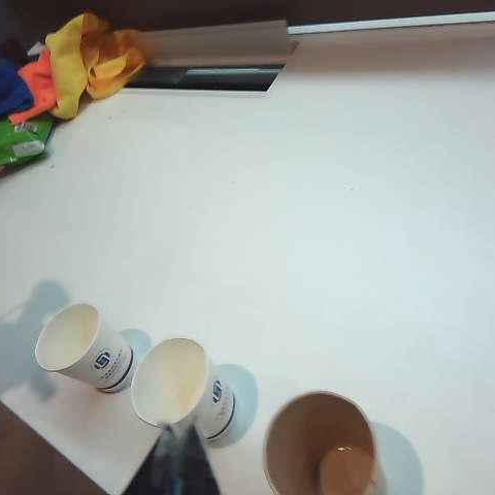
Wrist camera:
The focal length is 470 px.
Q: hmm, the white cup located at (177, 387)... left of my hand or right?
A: left
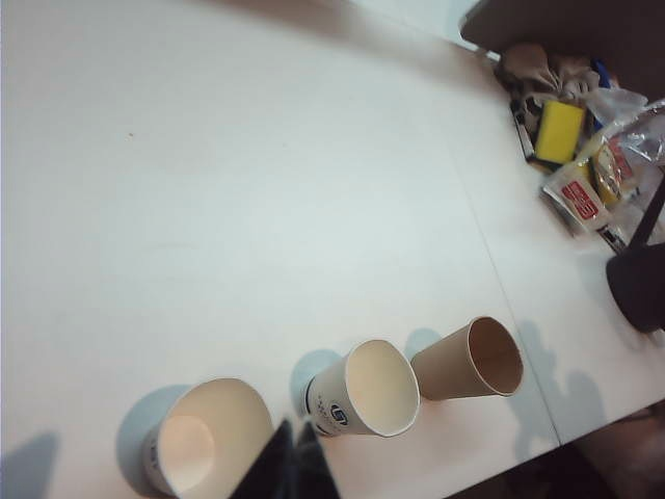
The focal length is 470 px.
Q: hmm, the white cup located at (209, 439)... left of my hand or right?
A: left
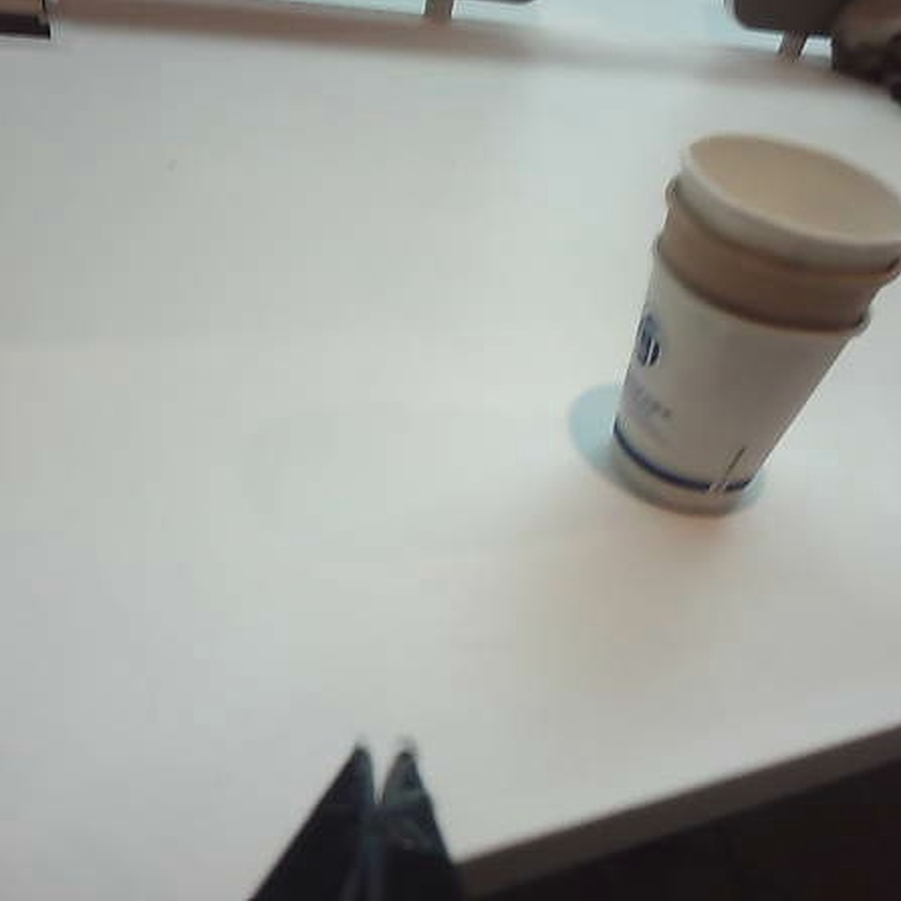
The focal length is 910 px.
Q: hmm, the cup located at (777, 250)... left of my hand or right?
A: right
